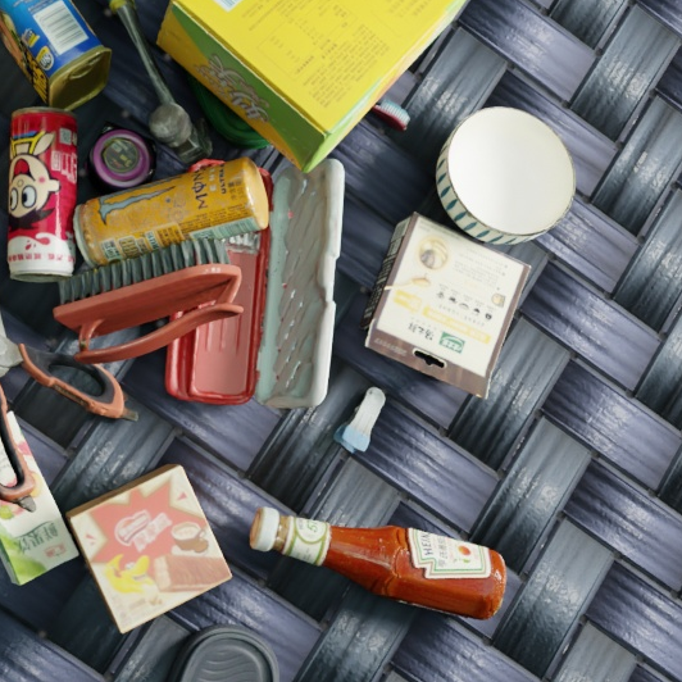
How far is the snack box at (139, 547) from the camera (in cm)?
90.2
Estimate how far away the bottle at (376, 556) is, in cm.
94.4
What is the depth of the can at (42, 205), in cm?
93.7
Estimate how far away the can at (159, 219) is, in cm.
92.2
